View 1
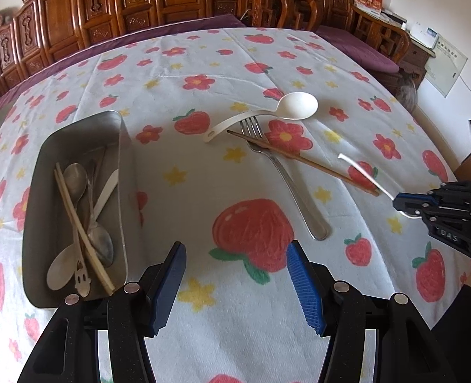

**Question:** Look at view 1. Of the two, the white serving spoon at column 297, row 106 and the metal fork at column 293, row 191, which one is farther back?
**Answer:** the white serving spoon

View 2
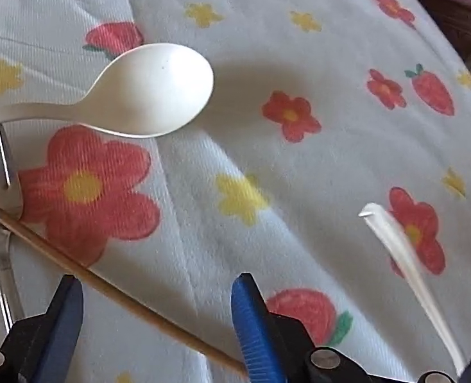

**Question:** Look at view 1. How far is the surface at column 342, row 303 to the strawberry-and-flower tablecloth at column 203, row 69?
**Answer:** approximately 16.1 inches

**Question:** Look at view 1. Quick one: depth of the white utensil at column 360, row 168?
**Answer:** approximately 9.8 inches

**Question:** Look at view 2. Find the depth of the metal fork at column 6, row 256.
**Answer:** approximately 5.6 inches

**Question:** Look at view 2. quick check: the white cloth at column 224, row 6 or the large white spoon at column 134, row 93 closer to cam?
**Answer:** the large white spoon

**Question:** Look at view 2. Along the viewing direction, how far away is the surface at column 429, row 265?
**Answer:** approximately 8.2 inches

